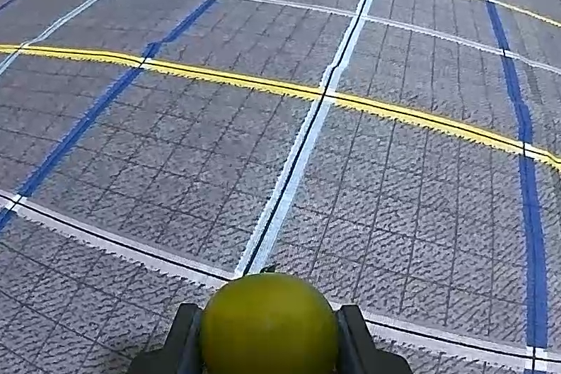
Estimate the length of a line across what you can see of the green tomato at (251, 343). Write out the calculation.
Real size ≈ 3.4 cm
Edge pixels: (202, 353), (337, 328)
Size in the image = √((337 - 202)² + (353 - 328)²) = 137 px
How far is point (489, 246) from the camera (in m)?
0.15
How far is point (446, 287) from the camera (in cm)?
14.0
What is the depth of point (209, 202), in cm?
16.4
